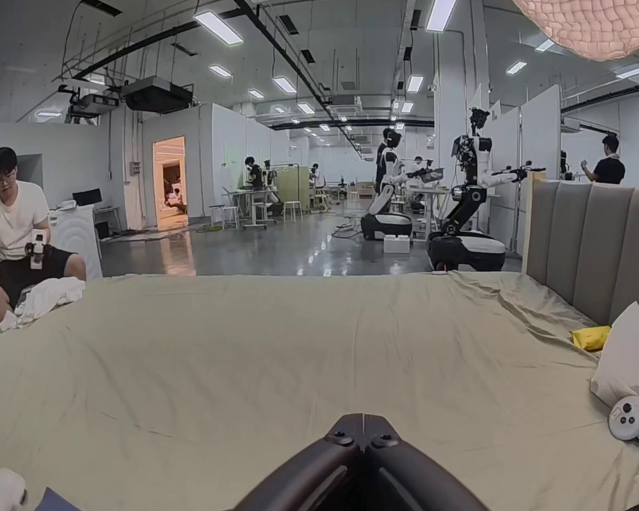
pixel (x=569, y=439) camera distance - 26.0 cm
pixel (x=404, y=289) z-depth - 86.8 cm
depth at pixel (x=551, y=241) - 75.3 cm
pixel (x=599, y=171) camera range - 261.0 cm
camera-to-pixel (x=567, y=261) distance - 66.7 cm
